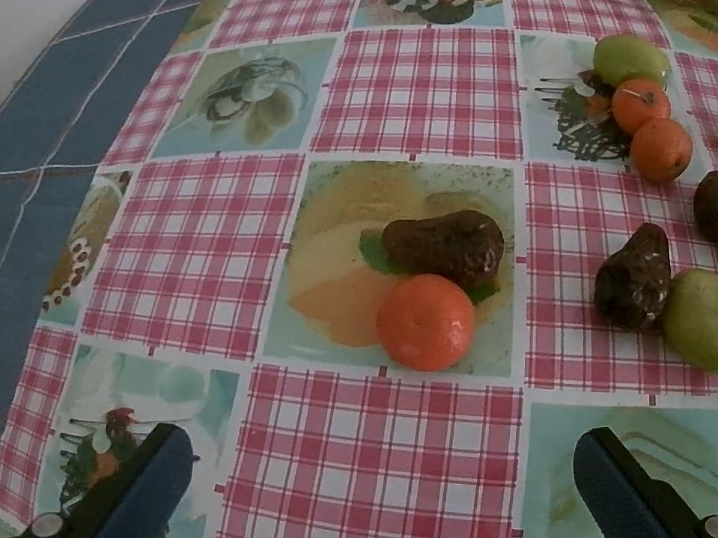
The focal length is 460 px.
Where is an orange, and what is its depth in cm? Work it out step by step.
Location: (427, 319)
Endpoints: (376, 322), (474, 322)
Size in pixels = 474 − 376 = 98 px
Actual size ≈ 3.9 cm
Distance = focal length × actual size ÷ size in pixels = 460 × 3.9 ÷ 98 = 18.3 cm
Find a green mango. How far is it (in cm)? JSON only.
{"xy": [705, 322], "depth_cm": 15.5}
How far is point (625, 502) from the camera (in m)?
0.076
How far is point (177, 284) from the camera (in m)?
0.235
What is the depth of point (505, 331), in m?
0.199
